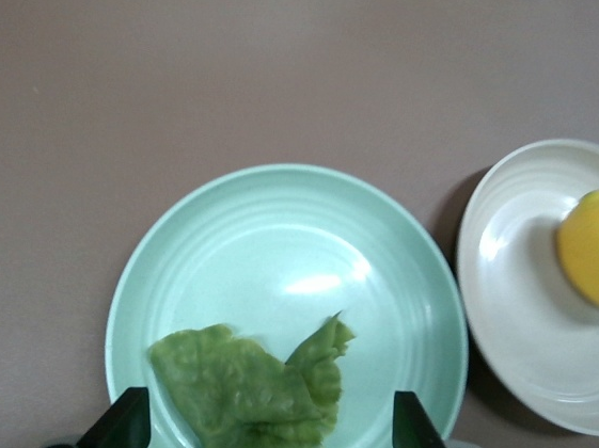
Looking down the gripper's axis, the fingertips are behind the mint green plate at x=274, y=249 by ninety-six millimetres.
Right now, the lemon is two hundred forty-two millimetres from the gripper tips.
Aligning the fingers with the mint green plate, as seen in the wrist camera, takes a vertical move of fifty-seven millimetres up.
